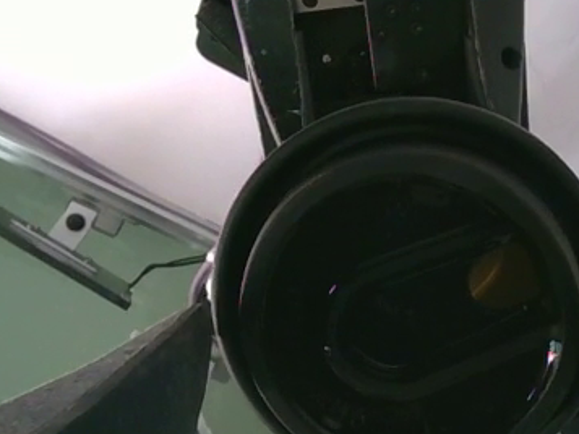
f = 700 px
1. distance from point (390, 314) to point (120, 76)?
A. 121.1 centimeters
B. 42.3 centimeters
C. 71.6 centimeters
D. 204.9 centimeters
C
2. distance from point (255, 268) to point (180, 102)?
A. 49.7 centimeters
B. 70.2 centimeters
B
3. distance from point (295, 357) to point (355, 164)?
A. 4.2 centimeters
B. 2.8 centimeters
A
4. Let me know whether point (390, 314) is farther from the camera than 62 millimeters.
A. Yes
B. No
A
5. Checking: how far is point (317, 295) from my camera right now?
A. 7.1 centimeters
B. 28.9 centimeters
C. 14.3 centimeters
C
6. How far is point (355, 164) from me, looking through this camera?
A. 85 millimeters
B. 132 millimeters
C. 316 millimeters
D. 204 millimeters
B
